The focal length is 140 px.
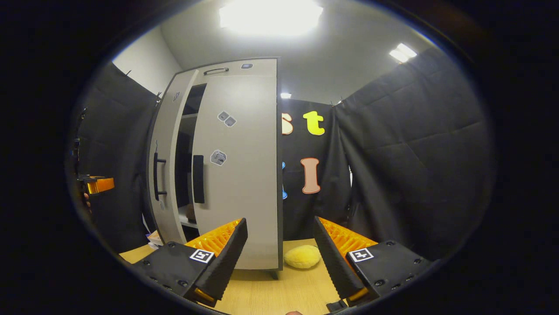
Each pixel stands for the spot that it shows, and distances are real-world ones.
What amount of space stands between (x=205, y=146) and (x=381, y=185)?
3.330ft

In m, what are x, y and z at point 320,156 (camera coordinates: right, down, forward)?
(0.373, -0.040, 1.249)

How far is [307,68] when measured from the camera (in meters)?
1.247

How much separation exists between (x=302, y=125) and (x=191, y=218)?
119.1cm

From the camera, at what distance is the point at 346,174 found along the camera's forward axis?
114.9 centimetres

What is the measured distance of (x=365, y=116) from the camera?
920mm

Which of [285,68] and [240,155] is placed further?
[285,68]

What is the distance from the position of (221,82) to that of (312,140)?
1.033 m

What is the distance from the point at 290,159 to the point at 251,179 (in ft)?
2.830

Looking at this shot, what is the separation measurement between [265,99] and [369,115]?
0.904 m

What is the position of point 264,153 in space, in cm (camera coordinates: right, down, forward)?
(-4.0, -2.0, 36.0)

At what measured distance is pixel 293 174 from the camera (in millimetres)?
1175

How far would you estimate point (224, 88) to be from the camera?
0.361 m

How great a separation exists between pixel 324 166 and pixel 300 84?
1.007 meters

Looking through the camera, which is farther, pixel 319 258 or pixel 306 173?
pixel 306 173

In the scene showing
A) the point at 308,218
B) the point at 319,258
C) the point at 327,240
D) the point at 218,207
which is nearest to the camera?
the point at 327,240

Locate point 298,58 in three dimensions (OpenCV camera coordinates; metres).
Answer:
(0.212, -1.342, 1.208)

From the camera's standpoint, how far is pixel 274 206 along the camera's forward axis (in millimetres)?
340

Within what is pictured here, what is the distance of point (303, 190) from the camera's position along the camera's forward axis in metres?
1.178

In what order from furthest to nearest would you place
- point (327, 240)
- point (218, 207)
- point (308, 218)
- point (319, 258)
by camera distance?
1. point (308, 218)
2. point (319, 258)
3. point (218, 207)
4. point (327, 240)

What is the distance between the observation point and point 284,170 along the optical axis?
3.825 feet

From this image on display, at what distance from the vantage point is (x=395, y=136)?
658mm

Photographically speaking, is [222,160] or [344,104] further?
[344,104]
